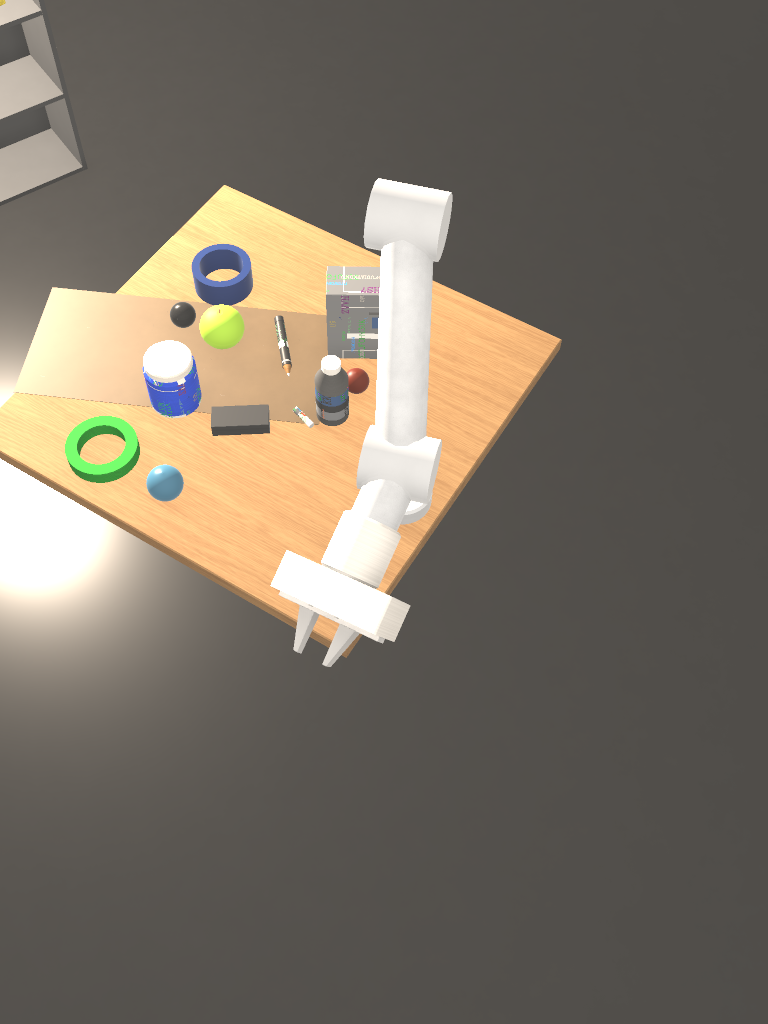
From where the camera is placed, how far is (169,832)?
6.889 feet

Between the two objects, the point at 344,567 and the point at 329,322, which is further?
the point at 329,322

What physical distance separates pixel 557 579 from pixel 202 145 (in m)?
1.62

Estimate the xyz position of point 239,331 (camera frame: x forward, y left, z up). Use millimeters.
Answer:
(1868, 241, 301)

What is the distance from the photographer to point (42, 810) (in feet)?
6.95

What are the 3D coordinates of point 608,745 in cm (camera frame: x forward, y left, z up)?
(220.7, -44.2, -46.0)

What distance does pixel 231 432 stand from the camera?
1802 mm

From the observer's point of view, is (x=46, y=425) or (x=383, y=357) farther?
(x=46, y=425)

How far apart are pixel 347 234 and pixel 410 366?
6.026 feet

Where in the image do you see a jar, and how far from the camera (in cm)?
(171, 379), 174.0 cm

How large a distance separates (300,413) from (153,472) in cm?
26.4

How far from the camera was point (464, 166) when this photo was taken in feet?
10.12

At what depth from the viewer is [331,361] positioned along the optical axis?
172.8 centimetres

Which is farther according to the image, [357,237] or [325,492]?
[357,237]

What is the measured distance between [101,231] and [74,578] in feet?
3.39

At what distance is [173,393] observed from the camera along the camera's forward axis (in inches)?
69.44

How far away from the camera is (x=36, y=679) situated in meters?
2.26

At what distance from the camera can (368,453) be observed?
120.9 cm
